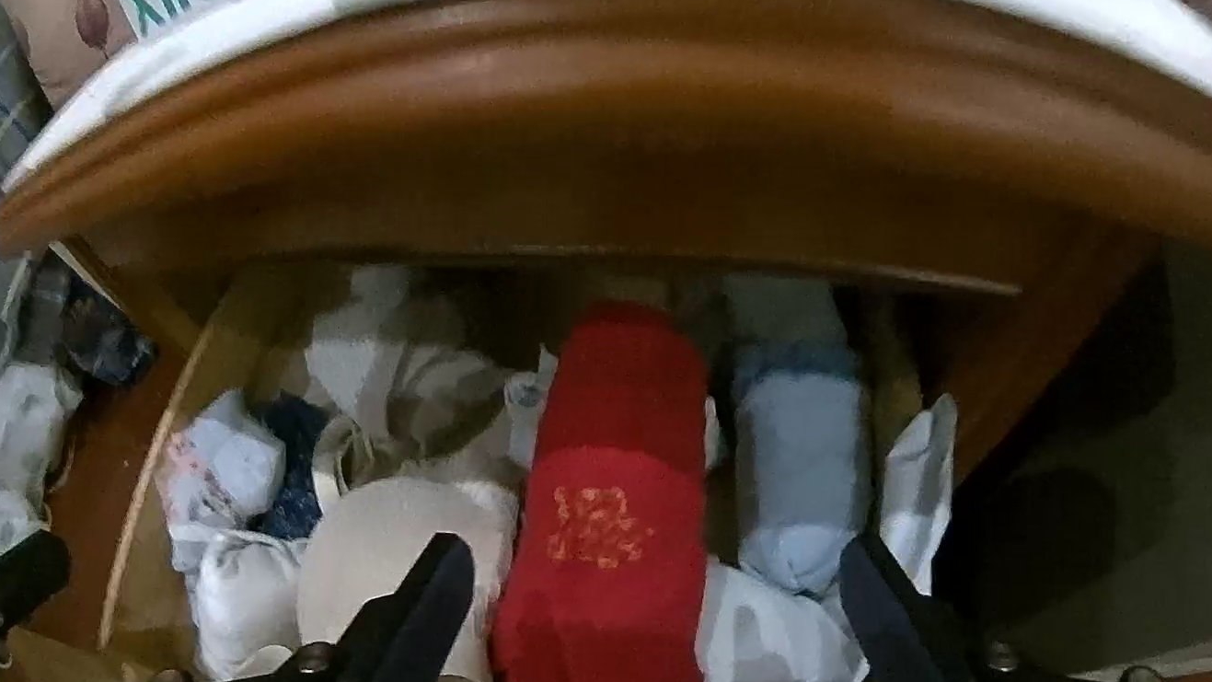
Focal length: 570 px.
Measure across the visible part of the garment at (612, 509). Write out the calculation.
True span: about 5.2 cm
Edge pixels: (525, 507), (702, 513)
Apparent span = sqrt((702 - 525)^2 + (513 - 507)^2) = 177 px
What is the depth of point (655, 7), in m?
0.06
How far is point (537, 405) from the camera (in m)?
0.23
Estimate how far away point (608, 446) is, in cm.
16.3
